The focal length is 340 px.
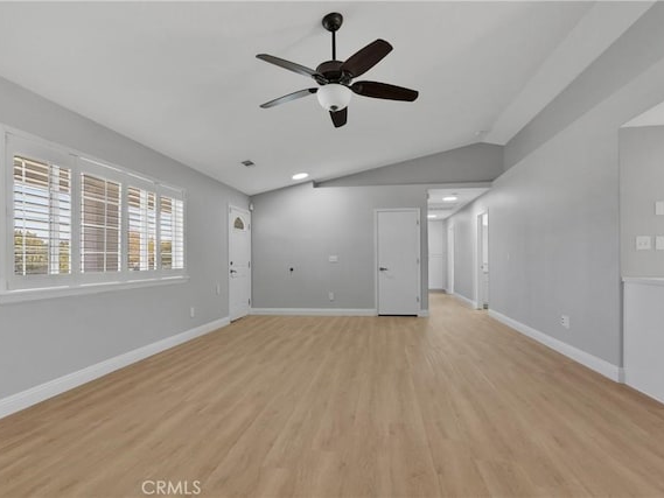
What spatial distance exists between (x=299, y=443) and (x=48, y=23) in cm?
284

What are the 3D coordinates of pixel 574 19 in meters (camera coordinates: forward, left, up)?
(2.81, -1.96, 1.86)

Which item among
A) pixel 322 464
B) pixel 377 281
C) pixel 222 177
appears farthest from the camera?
pixel 377 281

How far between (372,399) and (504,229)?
4287 mm

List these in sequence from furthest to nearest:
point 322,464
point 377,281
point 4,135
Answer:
point 377,281 > point 4,135 > point 322,464

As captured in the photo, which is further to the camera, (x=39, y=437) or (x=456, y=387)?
(x=456, y=387)

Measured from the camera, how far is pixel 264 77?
280 centimetres

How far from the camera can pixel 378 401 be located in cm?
264

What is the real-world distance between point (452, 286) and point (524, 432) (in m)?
8.11

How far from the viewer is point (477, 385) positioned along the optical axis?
2.99 m

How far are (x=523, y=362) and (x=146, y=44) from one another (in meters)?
4.37

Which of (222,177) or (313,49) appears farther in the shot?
(222,177)

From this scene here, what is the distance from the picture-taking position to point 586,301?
3.58m

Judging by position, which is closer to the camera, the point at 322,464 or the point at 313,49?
the point at 322,464

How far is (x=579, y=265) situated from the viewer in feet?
12.1

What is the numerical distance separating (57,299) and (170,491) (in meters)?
1.98

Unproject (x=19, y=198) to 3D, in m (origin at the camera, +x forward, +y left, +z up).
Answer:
(2.39, 2.27, 0.36)

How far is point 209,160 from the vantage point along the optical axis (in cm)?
447

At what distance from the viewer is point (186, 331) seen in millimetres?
4472

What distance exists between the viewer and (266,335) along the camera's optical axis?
16.1ft

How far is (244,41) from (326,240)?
4.51 m

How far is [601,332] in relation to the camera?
3338mm

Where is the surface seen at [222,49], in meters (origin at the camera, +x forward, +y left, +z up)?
(2.38, 0.78, 1.41)
